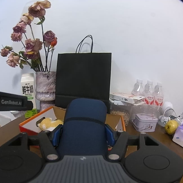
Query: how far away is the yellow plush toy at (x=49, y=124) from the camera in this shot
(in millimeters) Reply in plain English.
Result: Along the camera's viewing axis, the yellow plush toy at (x=49, y=124) is 340 millimeters out.
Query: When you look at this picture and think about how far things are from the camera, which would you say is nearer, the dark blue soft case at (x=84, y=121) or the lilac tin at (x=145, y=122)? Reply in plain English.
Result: In this photo, of the dark blue soft case at (x=84, y=121) and the lilac tin at (x=145, y=122), the one closer to the camera is the dark blue soft case.
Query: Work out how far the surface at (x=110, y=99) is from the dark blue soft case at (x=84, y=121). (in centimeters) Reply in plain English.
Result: A straight line from the surface at (x=110, y=99) to the dark blue soft case at (x=84, y=121) would be 34.6 centimeters long.
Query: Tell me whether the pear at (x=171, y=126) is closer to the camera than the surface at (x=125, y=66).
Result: Yes.
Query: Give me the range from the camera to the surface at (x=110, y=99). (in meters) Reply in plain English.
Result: In this image, the depth of the surface at (x=110, y=99) is roughly 0.460 meters.
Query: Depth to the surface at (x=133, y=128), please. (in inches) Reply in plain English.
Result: The surface at (x=133, y=128) lies at roughly 17.1 inches from the camera.
